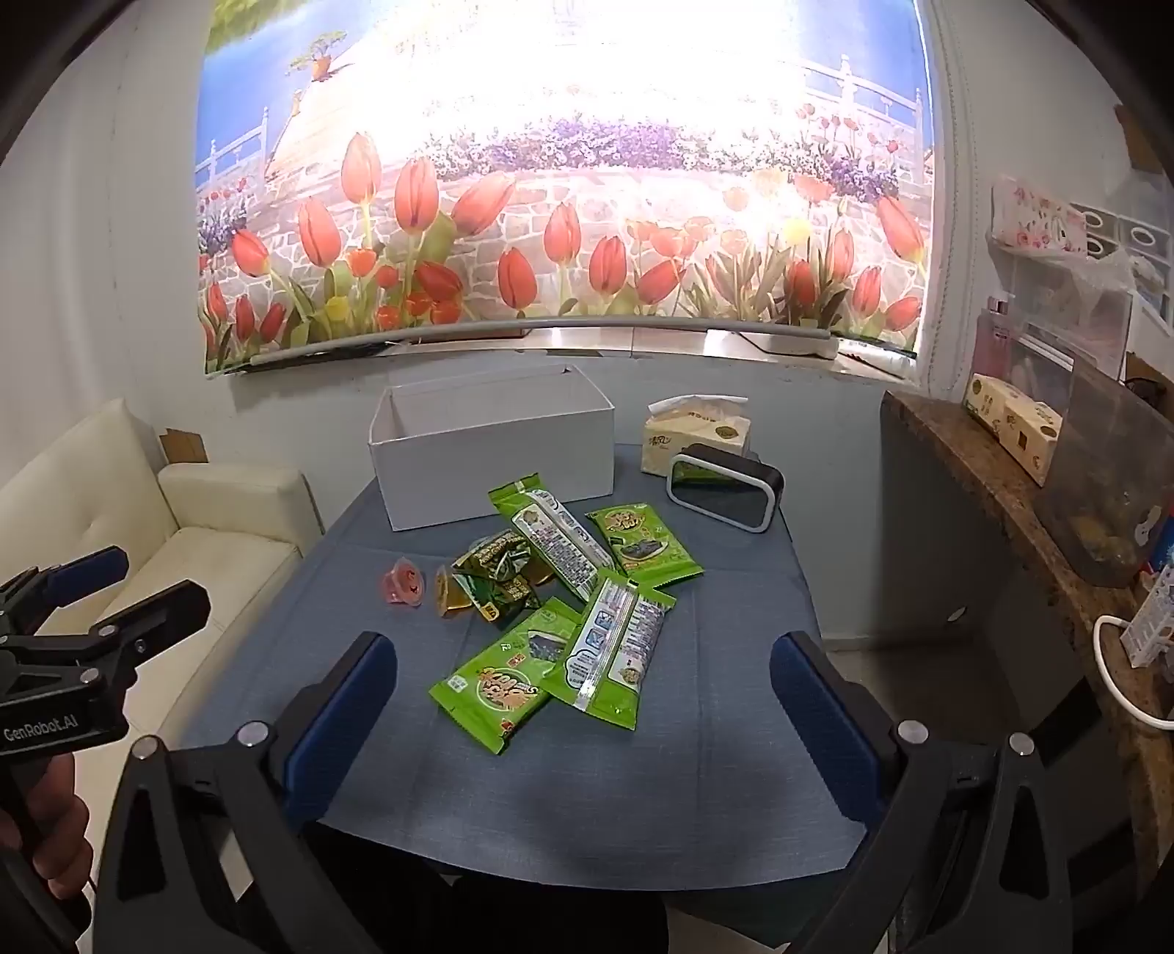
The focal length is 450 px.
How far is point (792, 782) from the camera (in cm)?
26.0
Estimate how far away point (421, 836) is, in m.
0.23
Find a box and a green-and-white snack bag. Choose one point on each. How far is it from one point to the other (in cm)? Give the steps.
Box: pixel (446, 439), depth ≈ 47.7 cm
Green-and-white snack bag: pixel (523, 501), depth ≈ 43.8 cm
Gap in the image plane ≈ 11.4 cm
Depth gap = 47.7 − 43.8 = 3.9 cm
Straight-line distance = √(gap in the image plane² + depth gap²) = √(11.4² + 3.9²) = 12.0 cm
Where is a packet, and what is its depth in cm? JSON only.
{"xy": [491, 693], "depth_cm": 32.4}
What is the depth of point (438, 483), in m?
0.50
